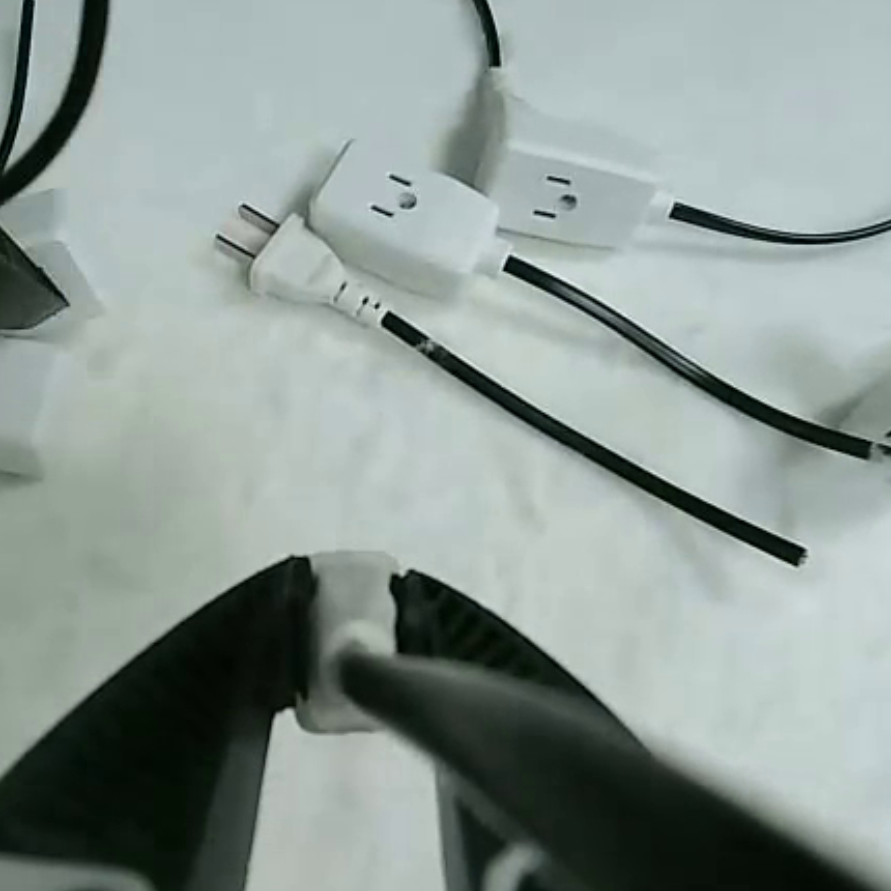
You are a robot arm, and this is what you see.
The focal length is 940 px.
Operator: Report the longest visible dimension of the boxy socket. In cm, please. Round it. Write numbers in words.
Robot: Five centimetres.
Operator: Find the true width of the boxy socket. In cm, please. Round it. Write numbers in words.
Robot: Three centimetres.
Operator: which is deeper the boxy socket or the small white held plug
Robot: The boxy socket.
